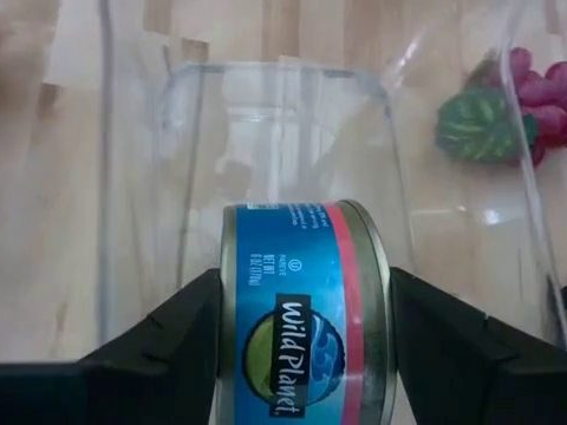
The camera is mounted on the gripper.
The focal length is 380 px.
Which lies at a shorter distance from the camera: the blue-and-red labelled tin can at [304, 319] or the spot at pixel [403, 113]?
The blue-and-red labelled tin can at [304, 319].
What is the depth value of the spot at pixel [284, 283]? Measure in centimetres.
9.4 centimetres.
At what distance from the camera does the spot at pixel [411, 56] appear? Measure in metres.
0.268 metres.
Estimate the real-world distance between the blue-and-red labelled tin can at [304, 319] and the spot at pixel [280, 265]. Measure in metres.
0.015 metres.
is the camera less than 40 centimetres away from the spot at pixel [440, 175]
Yes.
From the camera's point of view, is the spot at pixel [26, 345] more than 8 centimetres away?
Yes.
